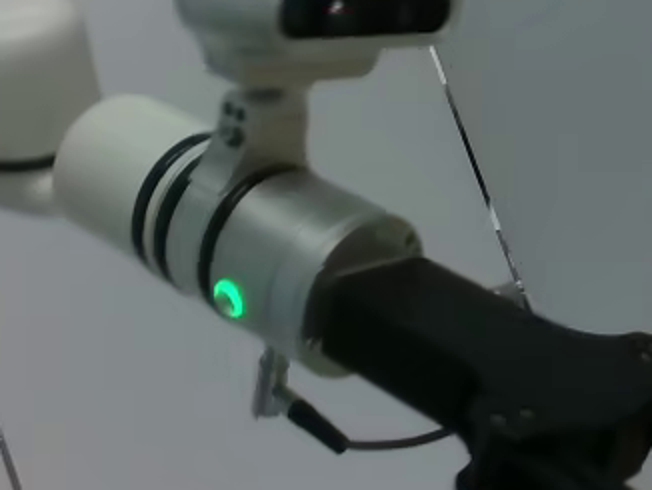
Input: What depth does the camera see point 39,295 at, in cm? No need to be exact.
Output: 86 centimetres.
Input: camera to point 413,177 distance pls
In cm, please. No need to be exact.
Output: 94 centimetres.
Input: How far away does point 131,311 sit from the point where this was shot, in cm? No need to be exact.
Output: 87 centimetres.
